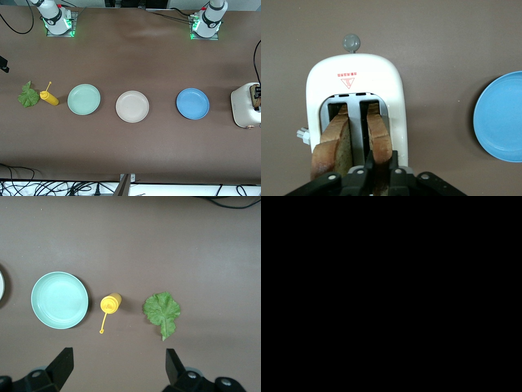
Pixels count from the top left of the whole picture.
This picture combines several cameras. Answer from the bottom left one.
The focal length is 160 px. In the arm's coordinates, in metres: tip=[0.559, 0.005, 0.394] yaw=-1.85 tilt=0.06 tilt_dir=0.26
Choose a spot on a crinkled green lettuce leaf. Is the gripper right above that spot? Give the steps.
Crinkled green lettuce leaf: at (163, 310)
Where the gripper would land: (130, 303)
Error right in the image: about 0.112 m
Error up in the image: about -0.024 m
Image right, in the arm's axes = (cos(yaw), sin(yaw)) = (cos(-1.85), sin(-1.85)) = (-0.276, -0.961)
Image up, in the arm's axes = (-sin(yaw), cos(yaw)) = (0.961, -0.276)
Move = error right * image right + error up * image up = 0.112 * (-0.276, -0.961) + (-0.024) * (0.961, -0.276) = (-0.054, -0.101) m
Target = tip + move = (0.559, 0.005) + (-0.054, -0.101) = (0.505, -0.096) m
Distance to move = sqrt((-0.054)^2 + (-0.101)^2) = 0.115 m
Lined up (within 0.02 m)? 0.115 >= 0.02, so no
